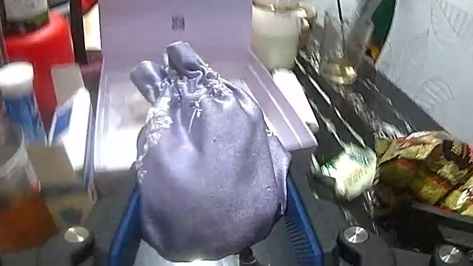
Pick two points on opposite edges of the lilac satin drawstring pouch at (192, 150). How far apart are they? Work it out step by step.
True size ≈ 4.8 cm
Opposite edges: (137, 153), (283, 147)
Size in the image = √((283 - 137)² + (153 - 147)²) = 146 px
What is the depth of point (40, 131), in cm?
26.0
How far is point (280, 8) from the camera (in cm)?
48.3
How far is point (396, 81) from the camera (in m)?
0.58
